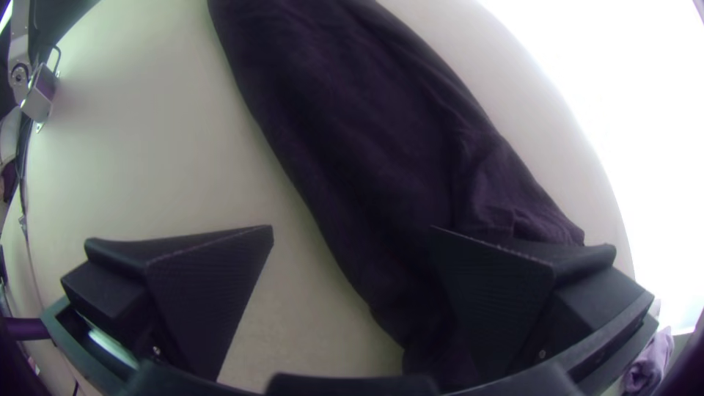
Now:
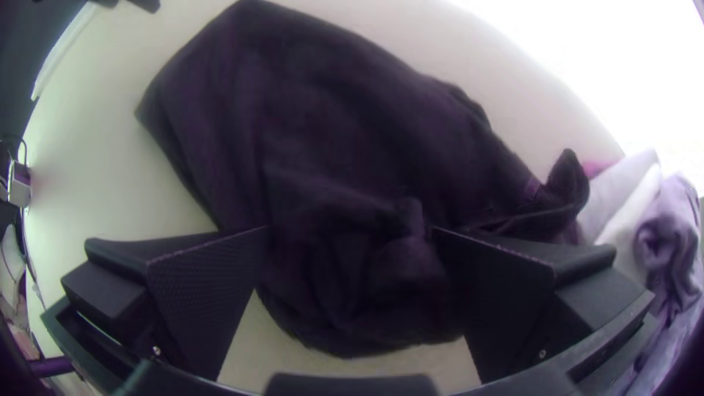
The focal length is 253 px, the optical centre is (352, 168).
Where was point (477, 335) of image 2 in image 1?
on the gripper
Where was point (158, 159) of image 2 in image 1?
[283, 195]
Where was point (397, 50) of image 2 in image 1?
[547, 171]
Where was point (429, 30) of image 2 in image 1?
[566, 156]
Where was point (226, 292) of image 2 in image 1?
on the gripper
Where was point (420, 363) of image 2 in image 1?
out of view
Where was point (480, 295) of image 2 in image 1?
on the gripper
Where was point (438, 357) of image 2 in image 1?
out of view
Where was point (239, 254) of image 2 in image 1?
on the gripper
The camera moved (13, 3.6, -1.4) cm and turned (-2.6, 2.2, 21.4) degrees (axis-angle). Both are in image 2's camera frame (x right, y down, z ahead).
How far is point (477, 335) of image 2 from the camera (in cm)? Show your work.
In image 1: it moves with the camera, so can't triangulate
Depth ≈ 6.3 cm
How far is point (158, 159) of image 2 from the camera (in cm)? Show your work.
In image 1: (283, 195)
Lens distortion: too large to triangulate
Depth ≈ 17.8 cm
